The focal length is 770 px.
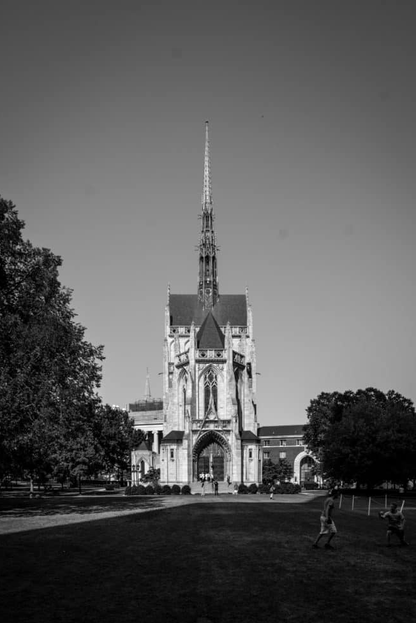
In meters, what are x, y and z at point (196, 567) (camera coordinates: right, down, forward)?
(-0.28, 6.48, 19.38)

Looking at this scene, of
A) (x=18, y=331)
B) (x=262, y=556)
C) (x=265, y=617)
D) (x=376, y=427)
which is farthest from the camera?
(x=376, y=427)

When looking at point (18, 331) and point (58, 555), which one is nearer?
point (58, 555)

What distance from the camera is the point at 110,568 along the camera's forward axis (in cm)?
1931

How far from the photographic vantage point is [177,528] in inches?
1241

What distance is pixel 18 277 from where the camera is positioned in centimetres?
4672

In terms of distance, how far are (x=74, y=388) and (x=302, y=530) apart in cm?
1935

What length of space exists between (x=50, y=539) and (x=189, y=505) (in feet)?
90.6

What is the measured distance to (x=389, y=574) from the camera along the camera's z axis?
1852 cm

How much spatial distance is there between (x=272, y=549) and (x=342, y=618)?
1031 centimetres

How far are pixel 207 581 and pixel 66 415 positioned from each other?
29.3 m

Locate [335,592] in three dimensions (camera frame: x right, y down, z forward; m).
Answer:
(2.64, 5.80, 15.82)

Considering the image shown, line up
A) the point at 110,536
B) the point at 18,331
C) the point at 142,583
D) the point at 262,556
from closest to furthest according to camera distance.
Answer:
the point at 142,583, the point at 262,556, the point at 110,536, the point at 18,331

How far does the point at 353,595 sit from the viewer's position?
1557 cm

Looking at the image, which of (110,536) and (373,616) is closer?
(373,616)

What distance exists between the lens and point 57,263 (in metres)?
48.0

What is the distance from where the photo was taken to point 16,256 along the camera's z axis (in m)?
46.2

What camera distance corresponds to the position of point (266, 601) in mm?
14826

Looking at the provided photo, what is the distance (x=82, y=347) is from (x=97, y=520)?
13313 mm

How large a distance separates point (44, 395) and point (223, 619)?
30.6 meters

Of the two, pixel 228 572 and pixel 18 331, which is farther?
pixel 18 331

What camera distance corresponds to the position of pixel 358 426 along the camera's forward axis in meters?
76.0

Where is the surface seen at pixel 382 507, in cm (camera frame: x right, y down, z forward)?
(1192, 1342, 5238)
